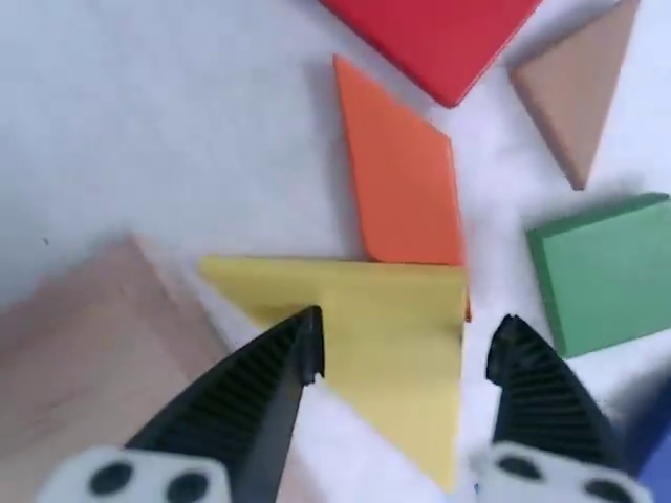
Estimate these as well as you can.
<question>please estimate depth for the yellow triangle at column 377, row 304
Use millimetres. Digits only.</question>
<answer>126</answer>
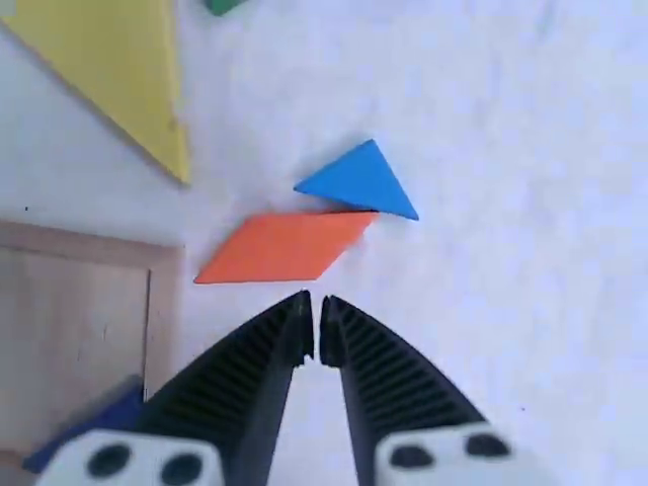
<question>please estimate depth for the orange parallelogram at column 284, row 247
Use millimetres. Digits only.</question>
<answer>175</answer>
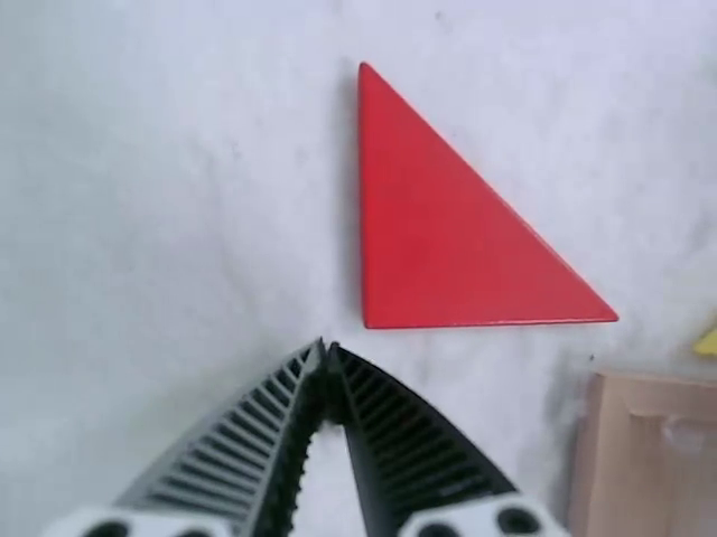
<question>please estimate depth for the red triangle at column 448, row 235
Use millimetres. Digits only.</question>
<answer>127</answer>
